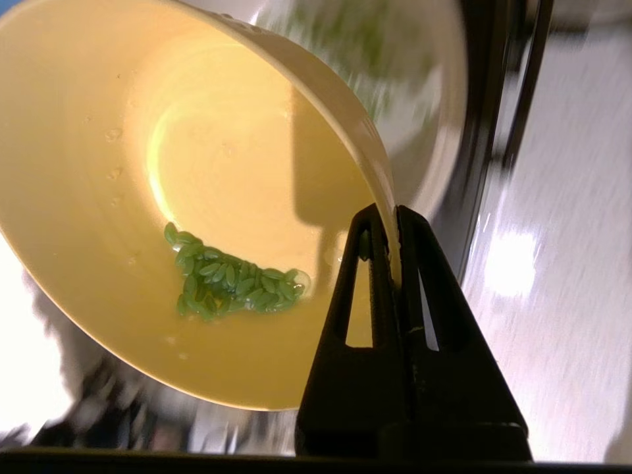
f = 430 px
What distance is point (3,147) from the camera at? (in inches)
~6.4 in

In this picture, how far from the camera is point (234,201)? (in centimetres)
~19.2 cm

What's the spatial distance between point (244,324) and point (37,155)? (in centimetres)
~10.6 cm

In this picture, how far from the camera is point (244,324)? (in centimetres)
~19.4 cm

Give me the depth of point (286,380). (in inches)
~6.8 in

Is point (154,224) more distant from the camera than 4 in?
yes

